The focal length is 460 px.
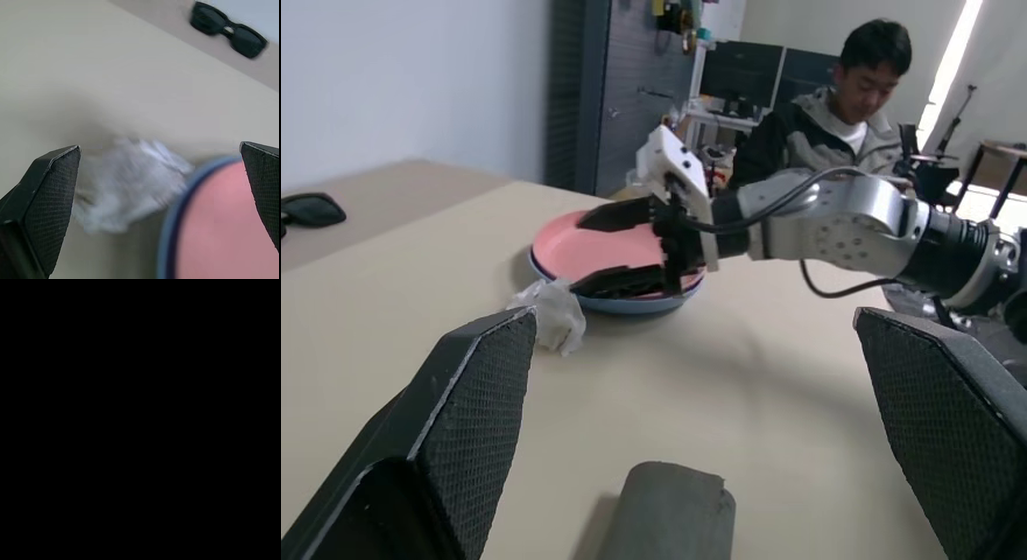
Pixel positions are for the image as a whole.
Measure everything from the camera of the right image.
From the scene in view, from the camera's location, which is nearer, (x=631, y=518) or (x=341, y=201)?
(x=631, y=518)

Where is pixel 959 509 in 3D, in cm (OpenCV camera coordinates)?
(4.5, 3.4, 6.8)

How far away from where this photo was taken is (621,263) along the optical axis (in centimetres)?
53.2

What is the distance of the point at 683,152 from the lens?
339 millimetres

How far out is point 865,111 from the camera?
1.155 m

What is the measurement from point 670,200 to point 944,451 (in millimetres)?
283

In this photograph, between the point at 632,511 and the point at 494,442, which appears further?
the point at 632,511

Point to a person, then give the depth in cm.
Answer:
[841, 110], 118.7 cm

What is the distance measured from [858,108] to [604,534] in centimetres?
120.1

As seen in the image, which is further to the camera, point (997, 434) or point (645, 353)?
point (645, 353)

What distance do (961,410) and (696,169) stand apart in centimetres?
28.8

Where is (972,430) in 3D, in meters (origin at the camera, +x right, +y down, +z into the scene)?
(0.045, 0.021, 0.065)

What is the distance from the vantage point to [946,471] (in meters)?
0.071

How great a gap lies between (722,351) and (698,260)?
0.096 meters

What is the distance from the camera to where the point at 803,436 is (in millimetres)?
331

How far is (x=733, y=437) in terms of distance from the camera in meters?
0.319

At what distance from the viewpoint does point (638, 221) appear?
1.276 feet

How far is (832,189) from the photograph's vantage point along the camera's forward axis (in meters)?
0.349
